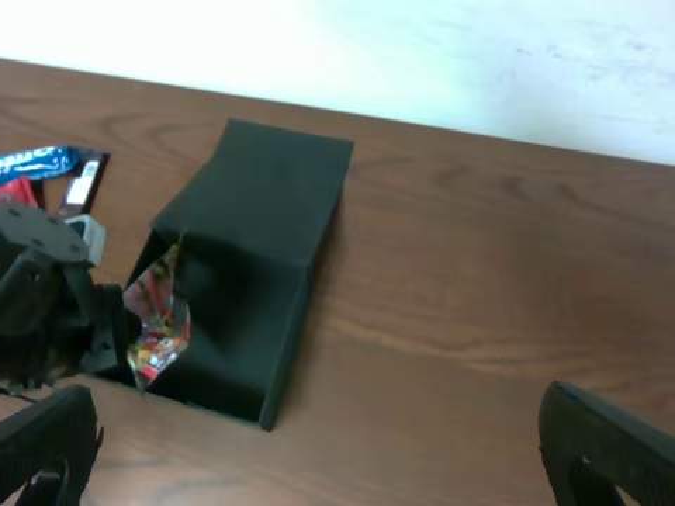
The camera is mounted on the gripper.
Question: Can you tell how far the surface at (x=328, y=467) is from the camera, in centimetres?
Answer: 50.0 cm

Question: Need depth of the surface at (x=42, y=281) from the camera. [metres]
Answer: 0.262 m

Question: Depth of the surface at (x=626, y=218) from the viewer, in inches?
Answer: 25.1 in

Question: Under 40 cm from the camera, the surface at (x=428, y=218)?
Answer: no

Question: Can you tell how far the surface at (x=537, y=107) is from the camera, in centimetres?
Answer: 65.0 cm

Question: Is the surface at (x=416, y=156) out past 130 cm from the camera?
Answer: no

